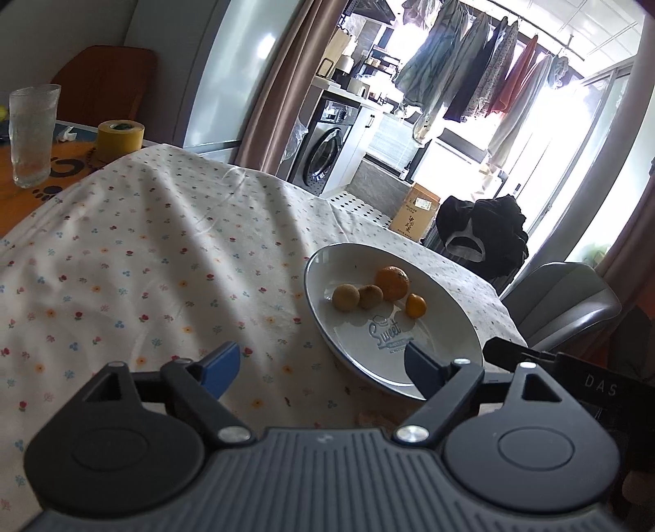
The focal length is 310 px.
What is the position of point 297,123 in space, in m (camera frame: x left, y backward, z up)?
(0.118, -1.320, 0.711)

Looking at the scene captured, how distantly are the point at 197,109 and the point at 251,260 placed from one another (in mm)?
757

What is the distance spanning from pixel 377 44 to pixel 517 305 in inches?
101.08

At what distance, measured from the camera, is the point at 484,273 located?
1.15 metres

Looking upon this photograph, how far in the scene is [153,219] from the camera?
29.0 cm

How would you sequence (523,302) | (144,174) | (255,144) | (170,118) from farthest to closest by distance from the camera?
(255,144) > (523,302) > (170,118) > (144,174)

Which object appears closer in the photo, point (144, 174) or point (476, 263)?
point (144, 174)

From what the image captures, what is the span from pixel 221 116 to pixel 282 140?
37.1 cm

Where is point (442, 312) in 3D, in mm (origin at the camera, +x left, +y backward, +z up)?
(-142, -340, -46)

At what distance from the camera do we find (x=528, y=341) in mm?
854

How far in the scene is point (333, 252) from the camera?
32.2 centimetres

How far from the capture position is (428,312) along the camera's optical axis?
344 millimetres

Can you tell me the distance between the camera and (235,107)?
950 mm

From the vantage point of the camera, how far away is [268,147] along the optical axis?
1.17 metres

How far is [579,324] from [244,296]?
2.859 feet

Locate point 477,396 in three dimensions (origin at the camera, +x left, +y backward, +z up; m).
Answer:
(-0.050, -0.084, -0.040)

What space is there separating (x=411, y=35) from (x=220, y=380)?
3.07 meters

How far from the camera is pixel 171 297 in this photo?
0.23m

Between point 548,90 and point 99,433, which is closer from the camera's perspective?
point 99,433

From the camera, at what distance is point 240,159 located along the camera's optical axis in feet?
3.73

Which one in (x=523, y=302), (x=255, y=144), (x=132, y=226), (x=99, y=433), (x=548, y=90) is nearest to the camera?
(x=99, y=433)

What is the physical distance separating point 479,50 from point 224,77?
68.23 inches

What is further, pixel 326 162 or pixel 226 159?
pixel 326 162
